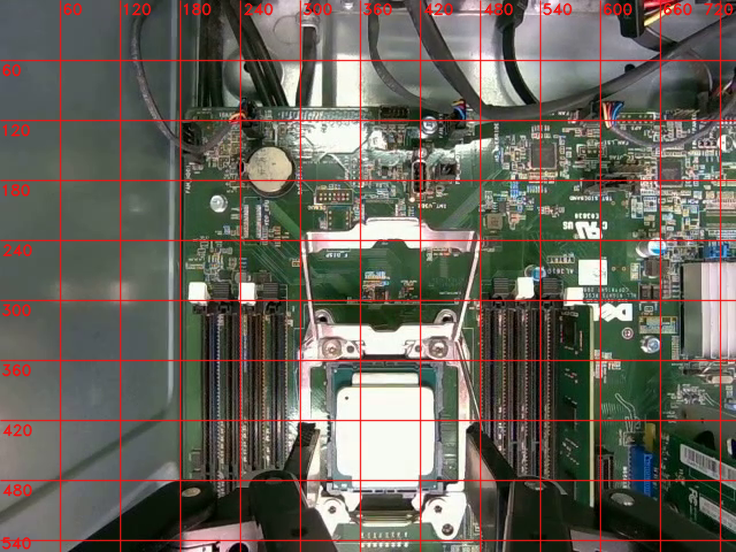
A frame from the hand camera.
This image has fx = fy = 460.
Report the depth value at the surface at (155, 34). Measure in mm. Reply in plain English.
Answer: Depth: 182 mm.
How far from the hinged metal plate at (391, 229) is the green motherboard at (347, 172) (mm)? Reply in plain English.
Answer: The distance is about 33 mm.
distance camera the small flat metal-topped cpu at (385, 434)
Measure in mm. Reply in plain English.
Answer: The depth is 198 mm.
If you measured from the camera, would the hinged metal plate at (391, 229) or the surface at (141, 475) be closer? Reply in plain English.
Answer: I'd say the surface at (141, 475).
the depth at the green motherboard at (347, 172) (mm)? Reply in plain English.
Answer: It's about 206 mm away.
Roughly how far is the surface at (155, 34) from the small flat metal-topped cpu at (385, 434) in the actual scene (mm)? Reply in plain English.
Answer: Somewhere around 192 mm.
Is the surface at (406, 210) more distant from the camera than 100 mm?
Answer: Yes.
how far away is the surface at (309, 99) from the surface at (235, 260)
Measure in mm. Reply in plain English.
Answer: The distance is about 87 mm.
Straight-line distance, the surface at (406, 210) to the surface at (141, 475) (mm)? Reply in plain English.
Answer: About 152 mm, straight-line.
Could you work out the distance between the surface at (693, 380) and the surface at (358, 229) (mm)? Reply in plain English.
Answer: I get 168 mm.
